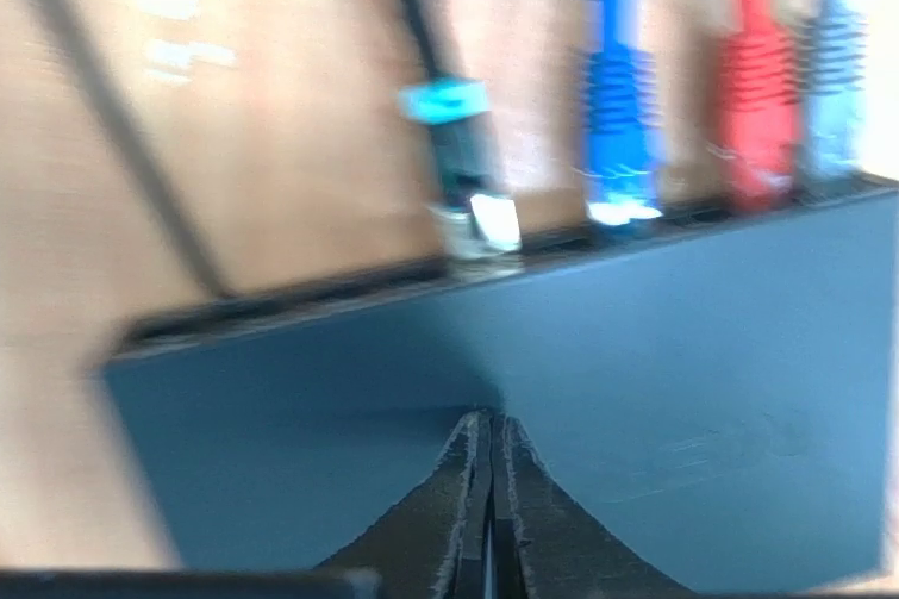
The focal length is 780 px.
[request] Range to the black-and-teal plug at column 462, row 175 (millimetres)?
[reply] 146 mm
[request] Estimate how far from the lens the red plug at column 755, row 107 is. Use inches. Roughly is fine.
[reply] 6 in
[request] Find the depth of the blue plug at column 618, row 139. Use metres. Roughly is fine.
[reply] 0.14 m
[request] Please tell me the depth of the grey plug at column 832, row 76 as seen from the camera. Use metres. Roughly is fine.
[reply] 0.15 m
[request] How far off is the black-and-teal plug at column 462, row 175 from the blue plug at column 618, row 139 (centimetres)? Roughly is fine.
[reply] 3 cm
